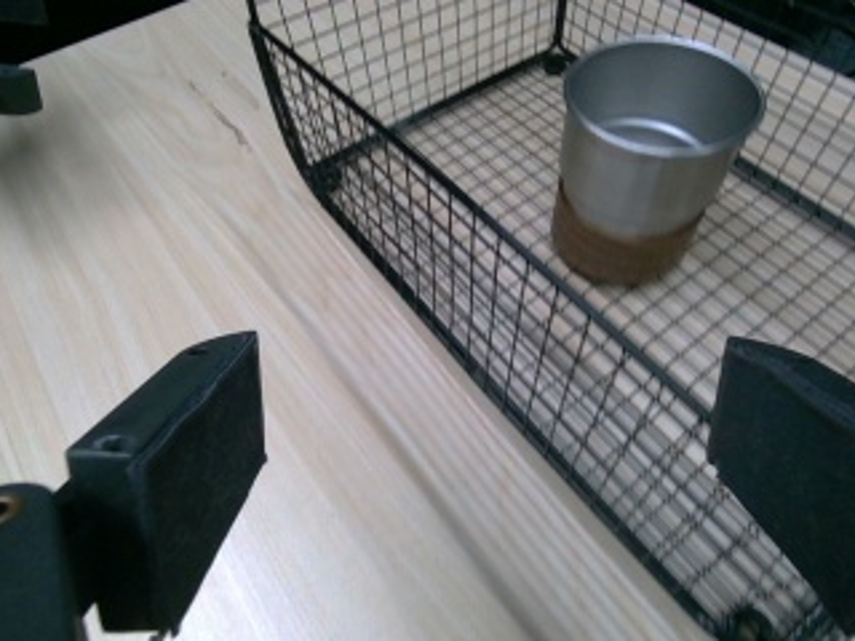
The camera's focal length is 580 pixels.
Operator: What gripper opening do I need for the brushed metal cup at <663, 102> in millimeters? Roughly is fine.
Robot: 64
Operator: How long is the brushed metal cup at <663, 102> from one end to the other in millimeters? Roughly is fine.
Robot: 106
